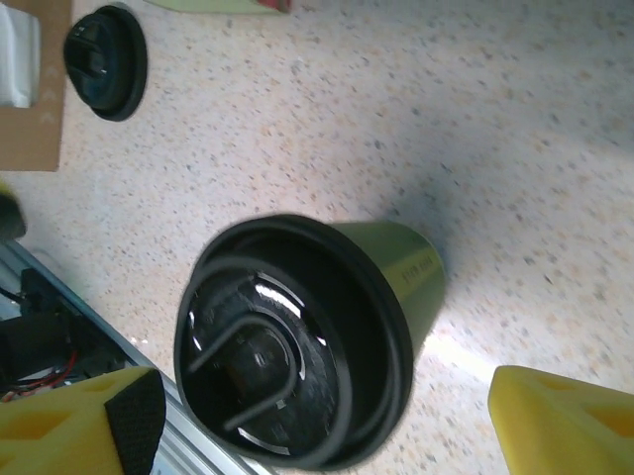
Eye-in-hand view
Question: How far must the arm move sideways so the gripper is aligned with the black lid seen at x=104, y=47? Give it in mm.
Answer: 173 millimeters to the left.

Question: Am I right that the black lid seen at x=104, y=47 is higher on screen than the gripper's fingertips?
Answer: Yes.

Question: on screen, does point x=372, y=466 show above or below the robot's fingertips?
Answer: Below.

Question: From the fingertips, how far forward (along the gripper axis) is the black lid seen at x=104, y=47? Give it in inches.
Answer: 10.8 inches.

